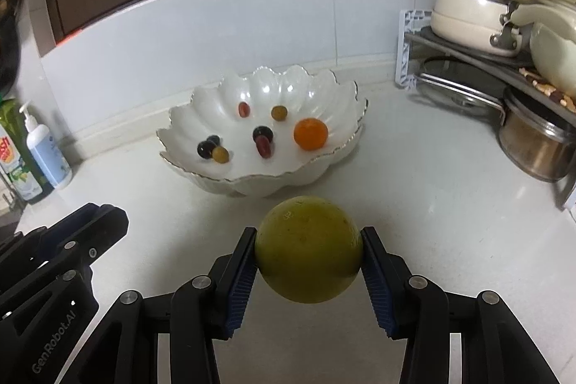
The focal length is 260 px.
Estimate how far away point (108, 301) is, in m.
0.189
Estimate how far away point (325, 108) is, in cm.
38.9
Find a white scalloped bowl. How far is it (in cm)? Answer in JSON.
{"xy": [308, 95], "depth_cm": 41.4}
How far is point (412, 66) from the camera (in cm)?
46.0
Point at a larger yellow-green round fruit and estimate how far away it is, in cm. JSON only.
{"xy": [308, 246], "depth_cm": 9.1}
